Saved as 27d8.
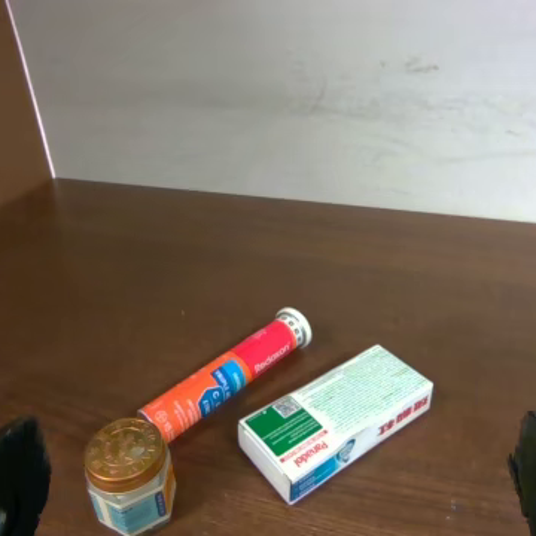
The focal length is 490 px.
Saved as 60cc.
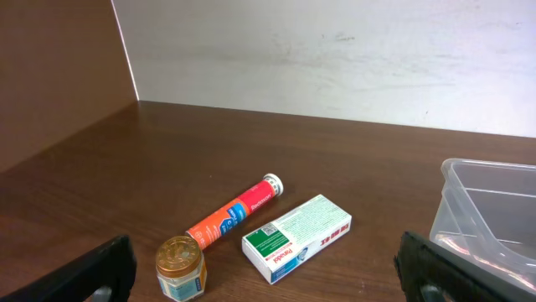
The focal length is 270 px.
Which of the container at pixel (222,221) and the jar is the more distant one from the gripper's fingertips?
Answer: The container
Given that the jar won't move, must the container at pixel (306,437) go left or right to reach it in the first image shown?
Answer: Left
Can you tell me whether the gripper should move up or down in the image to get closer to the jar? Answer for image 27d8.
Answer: Down
